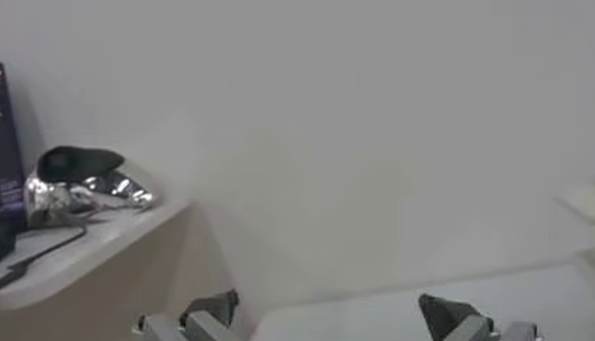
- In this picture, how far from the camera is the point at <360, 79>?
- Roughly 64.4cm.
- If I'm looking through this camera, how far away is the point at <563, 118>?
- Roughly 60.9cm.
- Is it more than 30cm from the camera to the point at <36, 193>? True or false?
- True.
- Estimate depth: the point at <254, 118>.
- Roughly 67.5cm.
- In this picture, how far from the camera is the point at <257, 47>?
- Roughly 65.9cm.
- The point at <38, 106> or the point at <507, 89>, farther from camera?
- The point at <38, 106>.
